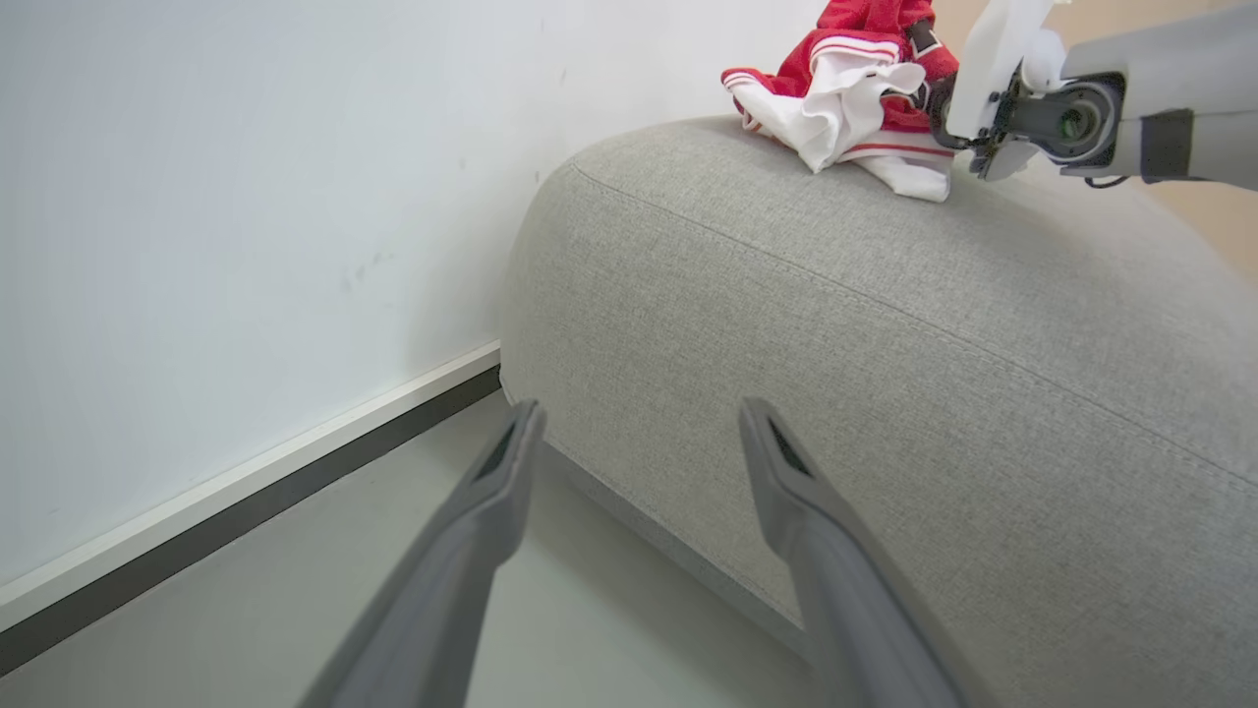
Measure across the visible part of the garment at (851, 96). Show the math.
Real size ≈ 12.7 cm
Endpoints: (730, 91), (926, 100)
Size in the image = √((926 - 730)² + (100 - 91)²) = 196 px
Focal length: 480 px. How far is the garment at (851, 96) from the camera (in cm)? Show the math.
Depth = focal length × real size / size in the image = 480 × 12.7 / 196 = 31.1 cm
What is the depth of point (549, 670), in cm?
38.0
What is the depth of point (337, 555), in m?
0.42
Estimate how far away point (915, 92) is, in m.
0.29
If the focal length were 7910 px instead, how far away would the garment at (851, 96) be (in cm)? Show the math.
Depth = focal length × real size / size in the image = 7910 × 12.7 / 196 = 512.5 cm
